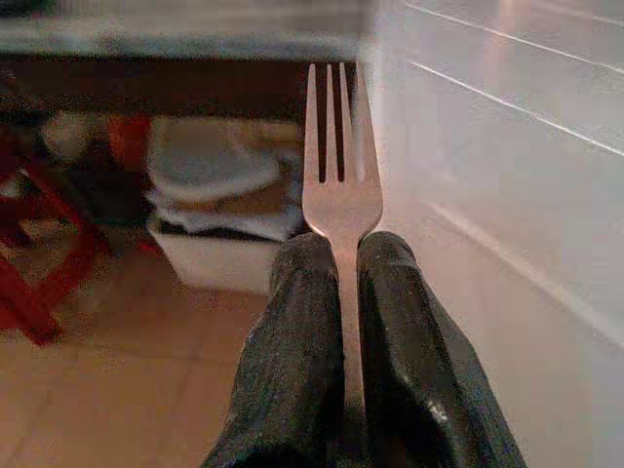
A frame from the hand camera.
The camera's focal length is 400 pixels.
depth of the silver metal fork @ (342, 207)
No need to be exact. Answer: 11 cm
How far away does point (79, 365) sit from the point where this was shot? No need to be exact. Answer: 91 cm
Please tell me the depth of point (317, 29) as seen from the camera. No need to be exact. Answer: 36 cm
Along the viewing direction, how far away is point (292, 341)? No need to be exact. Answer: 6 cm
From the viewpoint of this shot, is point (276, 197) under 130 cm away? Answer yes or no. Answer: Yes
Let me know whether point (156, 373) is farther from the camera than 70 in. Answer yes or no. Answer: No
